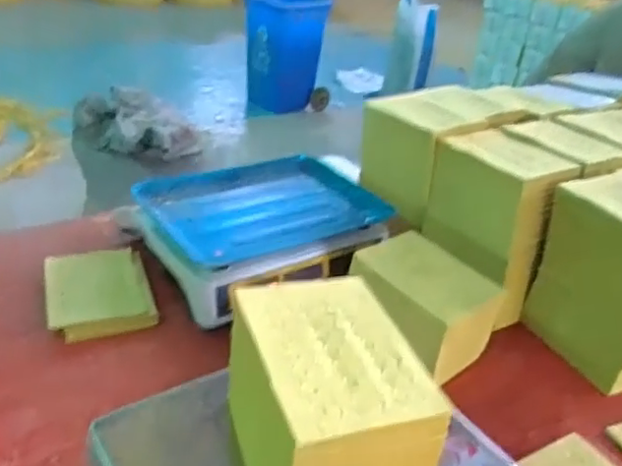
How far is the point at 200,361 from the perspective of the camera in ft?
2.367

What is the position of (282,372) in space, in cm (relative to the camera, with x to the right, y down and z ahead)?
(-2.0, 9.8, 42.5)

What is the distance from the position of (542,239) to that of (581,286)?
0.265ft

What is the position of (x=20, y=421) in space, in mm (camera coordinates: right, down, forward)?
(-300, 195, 625)

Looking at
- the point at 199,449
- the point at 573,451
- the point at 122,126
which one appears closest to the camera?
the point at 199,449

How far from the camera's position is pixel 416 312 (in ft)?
2.308

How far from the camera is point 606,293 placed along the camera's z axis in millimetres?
718

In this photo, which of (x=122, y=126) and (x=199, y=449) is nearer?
(x=199, y=449)

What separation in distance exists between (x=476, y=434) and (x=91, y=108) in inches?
68.16

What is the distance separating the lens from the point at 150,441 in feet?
1.677

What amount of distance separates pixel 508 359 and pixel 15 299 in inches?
25.41

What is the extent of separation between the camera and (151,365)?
0.714 meters

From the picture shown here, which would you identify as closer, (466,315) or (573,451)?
(573,451)

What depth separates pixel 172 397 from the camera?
1.731 ft

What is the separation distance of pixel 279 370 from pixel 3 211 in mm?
2353

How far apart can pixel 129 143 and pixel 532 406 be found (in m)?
1.431

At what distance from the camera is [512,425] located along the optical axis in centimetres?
68.9

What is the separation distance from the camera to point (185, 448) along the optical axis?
0.516 m

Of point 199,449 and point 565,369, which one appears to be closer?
point 199,449

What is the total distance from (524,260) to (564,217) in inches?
3.17

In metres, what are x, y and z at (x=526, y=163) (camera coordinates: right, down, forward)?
(0.279, -0.090, 0.790)

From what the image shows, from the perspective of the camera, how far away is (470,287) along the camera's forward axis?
28.30 inches

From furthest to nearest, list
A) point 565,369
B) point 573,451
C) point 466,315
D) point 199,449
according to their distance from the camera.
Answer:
point 565,369 → point 466,315 → point 573,451 → point 199,449
